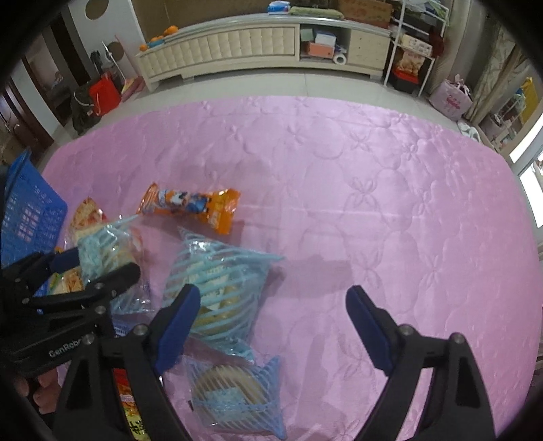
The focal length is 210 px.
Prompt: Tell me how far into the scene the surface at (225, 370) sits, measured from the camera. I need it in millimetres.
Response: 117

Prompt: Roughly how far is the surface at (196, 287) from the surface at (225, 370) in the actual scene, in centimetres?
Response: 6.7

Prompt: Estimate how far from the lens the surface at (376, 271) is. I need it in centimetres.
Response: 15.7

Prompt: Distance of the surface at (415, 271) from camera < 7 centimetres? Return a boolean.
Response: False

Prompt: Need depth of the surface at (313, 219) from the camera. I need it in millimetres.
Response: 177

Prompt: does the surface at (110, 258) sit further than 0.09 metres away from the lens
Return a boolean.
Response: True

